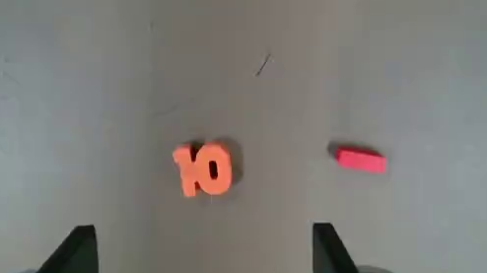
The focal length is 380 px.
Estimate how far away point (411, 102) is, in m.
0.26
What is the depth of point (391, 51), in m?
0.26
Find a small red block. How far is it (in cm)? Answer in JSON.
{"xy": [351, 157], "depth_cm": 26.3}
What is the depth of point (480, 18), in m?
0.25
